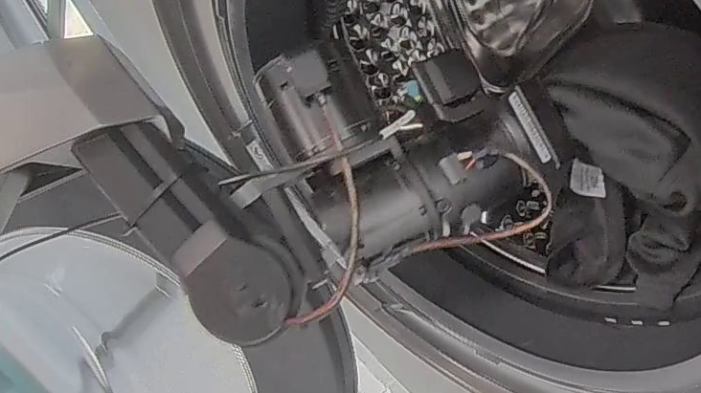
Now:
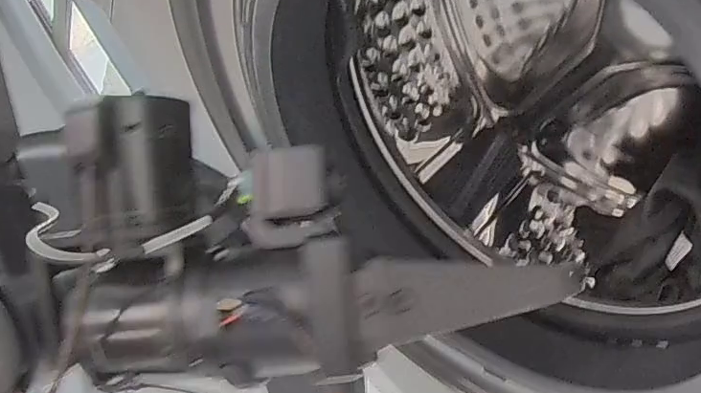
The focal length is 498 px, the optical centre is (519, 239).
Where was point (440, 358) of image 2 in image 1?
[431, 340]
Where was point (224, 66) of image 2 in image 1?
[202, 35]
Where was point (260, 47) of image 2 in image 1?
[235, 8]
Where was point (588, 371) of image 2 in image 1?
[586, 351]
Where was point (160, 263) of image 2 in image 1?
moved
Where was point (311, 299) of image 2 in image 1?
moved
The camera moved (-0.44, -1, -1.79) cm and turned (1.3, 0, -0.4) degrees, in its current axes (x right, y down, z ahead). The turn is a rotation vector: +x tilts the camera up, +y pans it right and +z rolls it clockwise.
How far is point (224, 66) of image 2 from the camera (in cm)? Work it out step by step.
In image 1: (202, 35)
Lens distortion: too large to triangulate
Depth by eye ≈ 29.2 cm
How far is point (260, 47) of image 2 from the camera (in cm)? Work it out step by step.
In image 1: (235, 8)
Lens distortion: too large to triangulate
Depth by eye ≈ 24.3 cm
